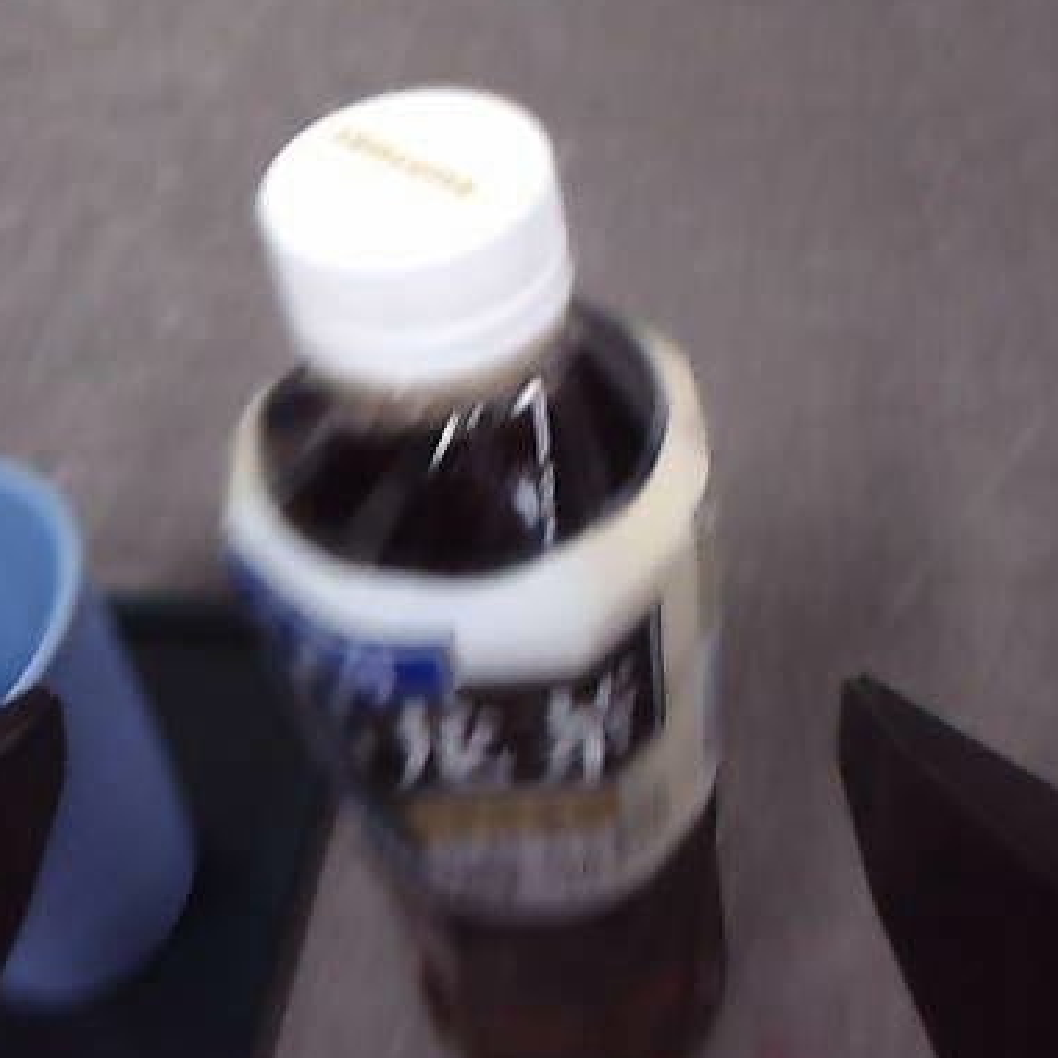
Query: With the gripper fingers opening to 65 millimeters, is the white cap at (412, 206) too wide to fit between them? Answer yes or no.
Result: No
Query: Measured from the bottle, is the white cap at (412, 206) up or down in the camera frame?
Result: up
